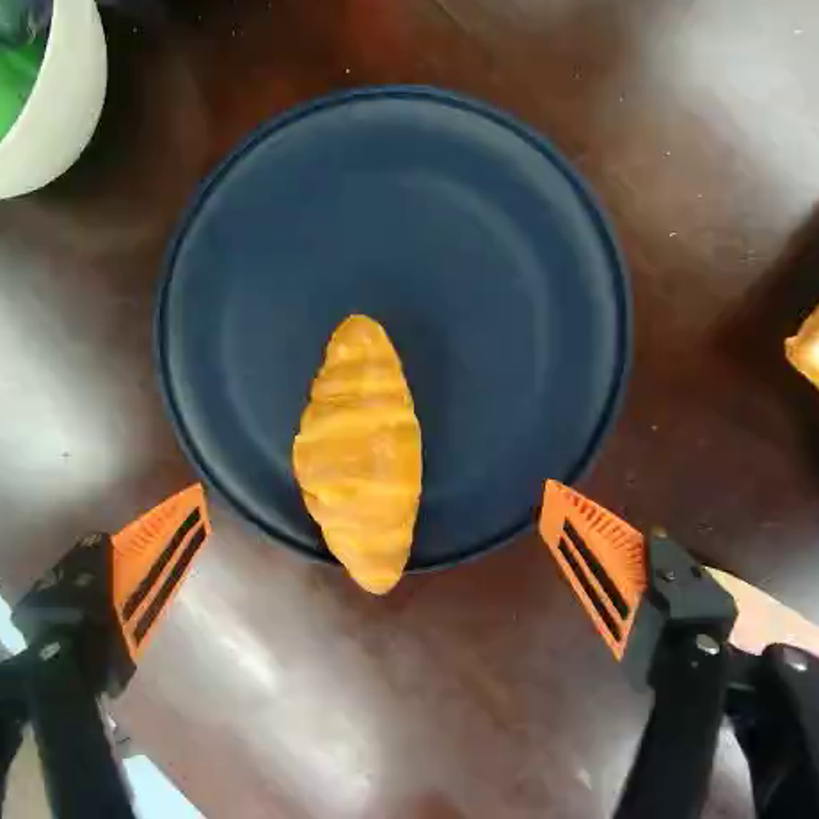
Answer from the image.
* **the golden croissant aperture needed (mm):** 63
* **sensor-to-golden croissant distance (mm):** 202
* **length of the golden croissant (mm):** 137
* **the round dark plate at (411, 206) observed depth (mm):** 229
